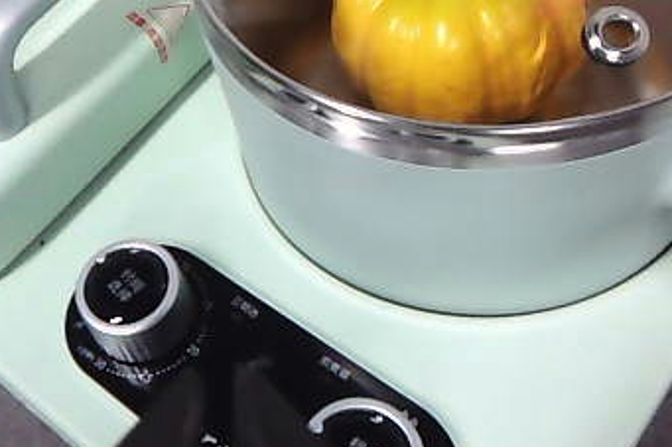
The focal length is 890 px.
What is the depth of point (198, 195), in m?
0.307
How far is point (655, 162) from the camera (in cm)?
20.6
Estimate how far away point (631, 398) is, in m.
0.243
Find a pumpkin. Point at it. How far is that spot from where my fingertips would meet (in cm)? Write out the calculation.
Where the fingertips would meet: pixel (221, 398), depth ≈ 12.3 cm
Pumpkin: pixel (460, 6), depth ≈ 26.8 cm
Forward = object depth - fingertip depth = 26.8 - 12.3 = 14.5 cm
Right of the fingertips ≈ 7.3 cm
Down from the fingertips ≈ -8.4 cm
Distance = sqrt(forward^2 + right^2 + down^2) = sqrt(14.5^2 + 7.3^2 + (-8.4)^2) = 18.3 cm
